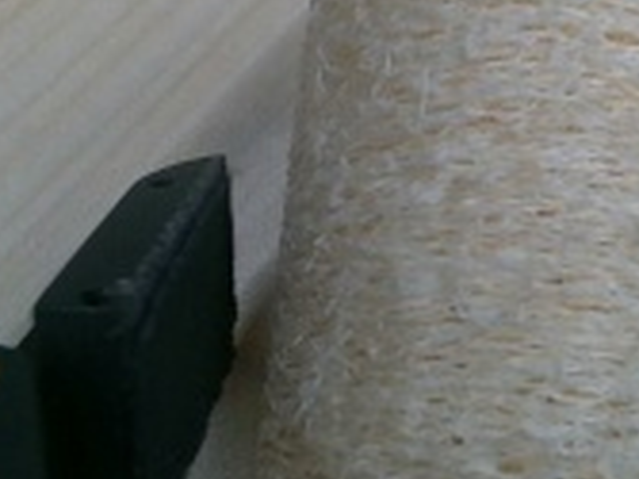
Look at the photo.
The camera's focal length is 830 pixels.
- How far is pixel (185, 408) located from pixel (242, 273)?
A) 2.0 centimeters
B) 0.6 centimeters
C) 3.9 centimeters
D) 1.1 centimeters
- C
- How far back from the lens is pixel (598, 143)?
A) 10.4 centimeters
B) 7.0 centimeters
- B
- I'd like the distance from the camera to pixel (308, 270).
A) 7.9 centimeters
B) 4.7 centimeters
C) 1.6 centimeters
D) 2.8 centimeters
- A
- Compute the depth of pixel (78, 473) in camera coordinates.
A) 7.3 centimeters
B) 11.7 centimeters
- A
